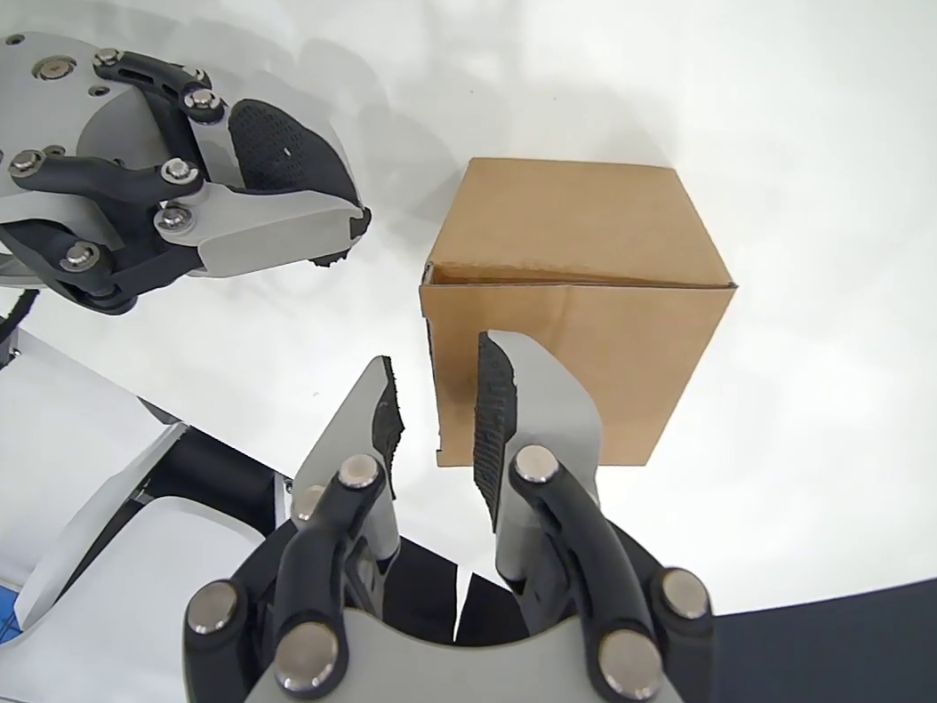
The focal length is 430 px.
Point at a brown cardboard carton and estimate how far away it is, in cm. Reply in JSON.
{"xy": [599, 261], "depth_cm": 11.0}
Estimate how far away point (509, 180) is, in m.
0.143
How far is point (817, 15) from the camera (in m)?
0.121
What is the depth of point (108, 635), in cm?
32.3
